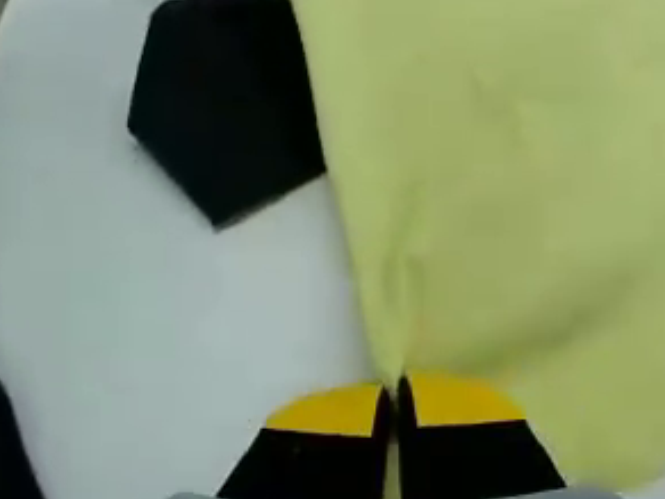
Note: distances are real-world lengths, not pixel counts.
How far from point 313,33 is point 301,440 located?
0.478 ft

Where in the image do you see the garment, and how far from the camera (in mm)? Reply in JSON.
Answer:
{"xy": [609, 119], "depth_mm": 152}

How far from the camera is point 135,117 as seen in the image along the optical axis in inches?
6.83

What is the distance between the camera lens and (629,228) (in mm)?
135

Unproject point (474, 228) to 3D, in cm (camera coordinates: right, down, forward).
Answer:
(4.3, -0.6, 14.4)

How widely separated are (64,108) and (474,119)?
7.51 inches

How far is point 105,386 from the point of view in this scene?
6.13 inches

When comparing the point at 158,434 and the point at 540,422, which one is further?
the point at 158,434

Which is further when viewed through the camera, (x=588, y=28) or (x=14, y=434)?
(x=588, y=28)

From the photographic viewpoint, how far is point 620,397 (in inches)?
4.82

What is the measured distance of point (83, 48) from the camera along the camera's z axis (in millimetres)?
221

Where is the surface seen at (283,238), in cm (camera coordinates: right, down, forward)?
(-1.7, -0.4, 16.7)

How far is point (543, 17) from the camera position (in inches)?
6.81

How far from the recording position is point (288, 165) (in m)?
0.172

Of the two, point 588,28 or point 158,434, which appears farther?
point 588,28

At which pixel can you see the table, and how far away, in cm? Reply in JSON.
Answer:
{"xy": [83, 304], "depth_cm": 16.8}

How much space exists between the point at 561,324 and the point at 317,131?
108 millimetres

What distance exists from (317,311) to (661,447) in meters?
0.120

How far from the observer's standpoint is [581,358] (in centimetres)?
12.8
